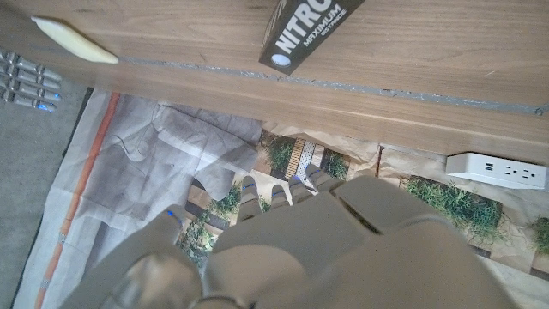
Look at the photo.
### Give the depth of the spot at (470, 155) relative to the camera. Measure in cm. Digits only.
43.2

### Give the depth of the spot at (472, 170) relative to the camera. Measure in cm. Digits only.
42.9

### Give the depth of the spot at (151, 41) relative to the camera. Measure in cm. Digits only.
33.1

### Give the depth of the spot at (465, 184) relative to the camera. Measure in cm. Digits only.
48.0

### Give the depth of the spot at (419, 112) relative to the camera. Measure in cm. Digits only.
33.1

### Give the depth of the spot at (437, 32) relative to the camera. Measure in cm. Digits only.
18.2

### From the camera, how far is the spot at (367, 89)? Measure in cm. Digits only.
30.3

